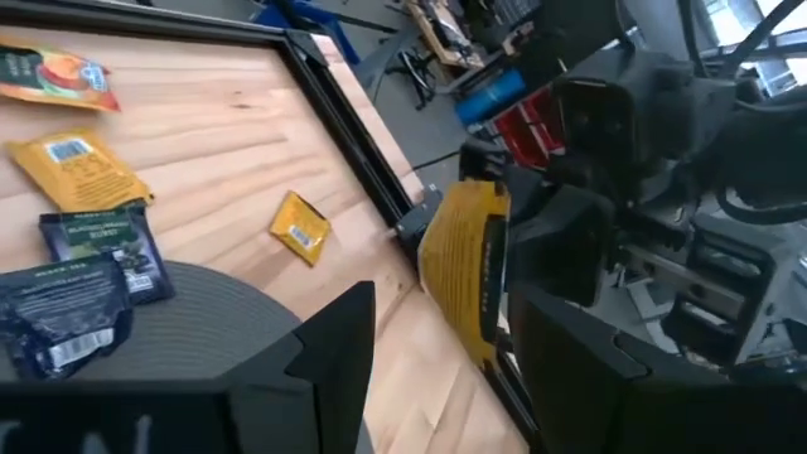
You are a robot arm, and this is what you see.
1. Which direction, left or right, aligns the end effector with the dark sachet seen at (x=66, y=304)?
Confirmed: left.
2. wrist view, how much up or down to line the jaws with the dark sachet seen at (x=66, y=304)?
Move 7.0 cm down.
3. Along the tool's pointing axis, how far past the tip is the dark sachet seen at (x=66, y=304)?
That'd be 11.7 cm.
